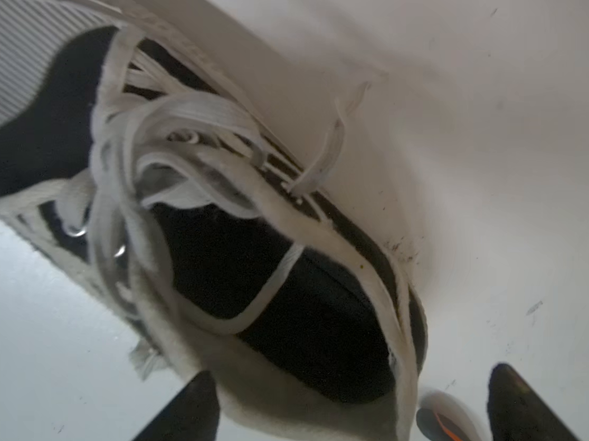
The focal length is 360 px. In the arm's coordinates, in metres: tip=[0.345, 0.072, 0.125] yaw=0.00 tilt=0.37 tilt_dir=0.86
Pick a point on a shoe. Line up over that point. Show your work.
Shoe: pixel (55, 97)
Spot straight below the gripper: (297, 249)
Offset right in the picture: about -0.092 m
Offset up in the picture: about 0.075 m
Picture right, in the arm's axes = (cos(yaw), sin(yaw)) = (cos(0.00), sin(0.00)) = (1.000, 0.000)
Picture up, in the arm's axes = (-sin(yaw), cos(yaw)) = (0.000, 1.000)
Move = offset right * picture right + offset up * picture up = -0.092 * (1.000, 0.000) + 0.075 * (0.000, 1.000) = (-0.092, 0.075) m
Goal = tip + move = (0.345, 0.072) + (-0.092, 0.075) = (0.253, 0.147) m
Distance to move = sqrt((-0.092)^2 + 0.075^2) = 0.119 m
Already lined up (within 0.02 m)? 0.119 >= 0.02, so no
